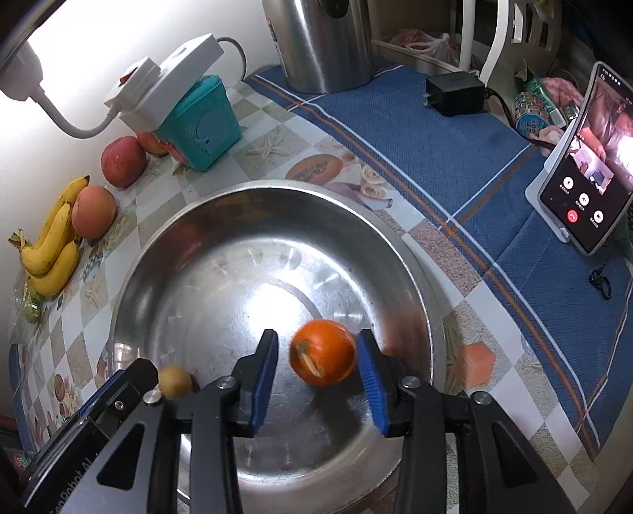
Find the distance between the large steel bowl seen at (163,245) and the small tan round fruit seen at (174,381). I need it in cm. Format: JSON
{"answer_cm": 10.5}
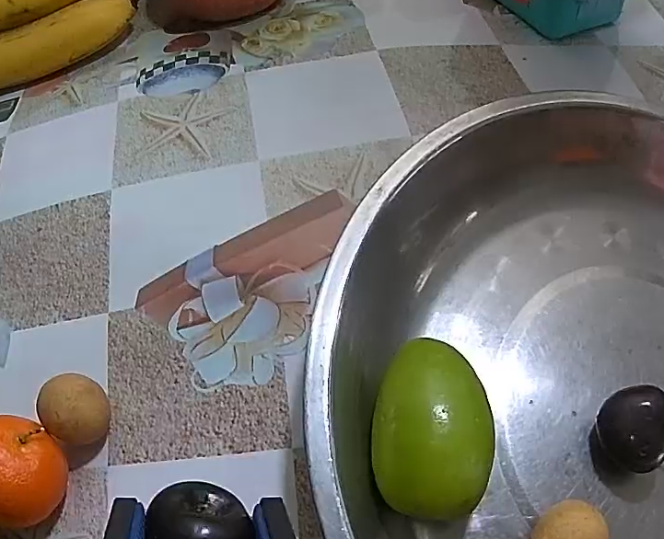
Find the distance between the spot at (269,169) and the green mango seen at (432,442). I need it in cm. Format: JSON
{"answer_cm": 13.7}
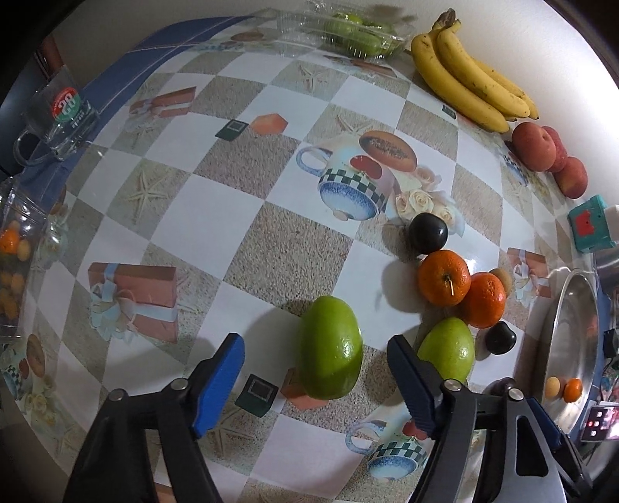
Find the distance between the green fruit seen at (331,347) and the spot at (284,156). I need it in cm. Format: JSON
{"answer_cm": 13.9}
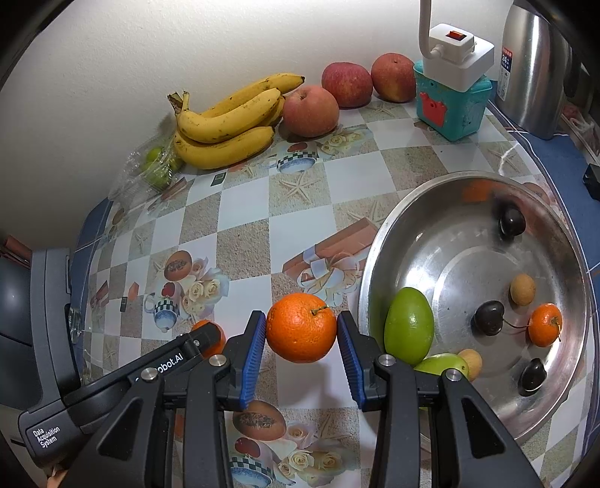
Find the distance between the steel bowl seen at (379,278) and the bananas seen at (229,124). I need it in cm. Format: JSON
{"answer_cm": 25.7}
